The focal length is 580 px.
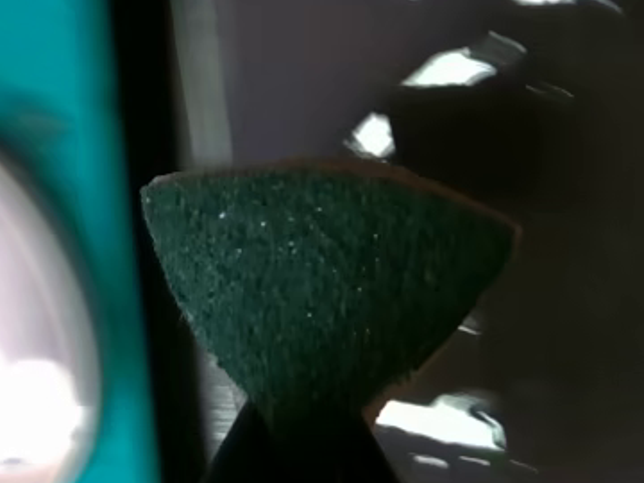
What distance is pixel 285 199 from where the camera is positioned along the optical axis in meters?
0.081

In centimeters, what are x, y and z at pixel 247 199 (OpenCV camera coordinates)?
(-1.1, -0.6, 8.2)

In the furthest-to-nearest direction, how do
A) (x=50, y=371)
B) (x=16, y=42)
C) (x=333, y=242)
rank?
(x=50, y=371) > (x=16, y=42) > (x=333, y=242)

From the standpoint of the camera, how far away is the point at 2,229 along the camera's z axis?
0.768 ft

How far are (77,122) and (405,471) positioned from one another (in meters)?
0.173

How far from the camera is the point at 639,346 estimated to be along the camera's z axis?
170mm

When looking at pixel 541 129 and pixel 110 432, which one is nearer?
pixel 541 129

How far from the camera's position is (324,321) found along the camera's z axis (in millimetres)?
80

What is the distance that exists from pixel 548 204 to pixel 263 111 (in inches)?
3.56

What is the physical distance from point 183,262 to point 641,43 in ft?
0.427

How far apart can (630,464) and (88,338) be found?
19.8cm

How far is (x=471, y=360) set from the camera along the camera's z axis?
188 mm

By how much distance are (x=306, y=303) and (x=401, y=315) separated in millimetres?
13

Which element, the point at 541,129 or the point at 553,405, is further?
the point at 553,405

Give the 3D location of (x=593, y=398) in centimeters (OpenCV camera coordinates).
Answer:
(8.1, 4.7, 17.9)

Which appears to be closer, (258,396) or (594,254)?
(258,396)

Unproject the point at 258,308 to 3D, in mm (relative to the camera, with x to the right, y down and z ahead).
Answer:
(-9, 9, 81)

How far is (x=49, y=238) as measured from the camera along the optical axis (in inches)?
8.93

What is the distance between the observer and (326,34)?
17.1 centimetres

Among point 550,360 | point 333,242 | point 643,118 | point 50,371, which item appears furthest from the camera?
point 50,371

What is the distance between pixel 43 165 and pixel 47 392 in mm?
101

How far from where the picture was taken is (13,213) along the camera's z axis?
0.229 m

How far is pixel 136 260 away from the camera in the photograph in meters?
0.219
